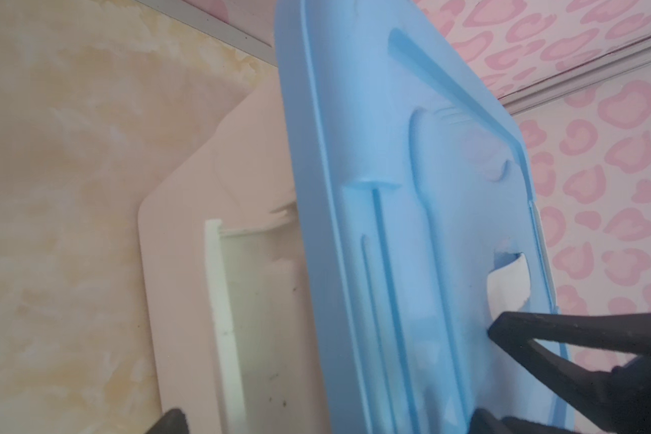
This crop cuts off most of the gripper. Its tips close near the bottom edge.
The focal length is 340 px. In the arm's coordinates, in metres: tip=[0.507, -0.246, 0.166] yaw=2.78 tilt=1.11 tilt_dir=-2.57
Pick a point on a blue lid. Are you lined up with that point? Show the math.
Blue lid: pixel (416, 195)
Where the gripper would land if lowered straight down: (321, 430)
Error right in the image: about 0.017 m
Error up in the image: about 0.065 m
Image right, in the arm's axes = (cos(yaw), sin(yaw)) = (cos(2.78), sin(2.78)) = (-0.935, 0.354)
Image up, in the arm's axes = (-sin(yaw), cos(yaw)) = (-0.354, -0.935)
Move = error right * image right + error up * image up = 0.017 * (-0.935, 0.354) + 0.065 * (-0.354, -0.935) = (-0.039, -0.055) m
Target = tip + move = (0.507, -0.246) + (-0.039, -0.055) = (0.468, -0.301) m
Distance to move = sqrt((-0.039)^2 + (-0.055)^2) = 0.067 m
Lined up (within 0.02 m)? 0.067 >= 0.02, so no
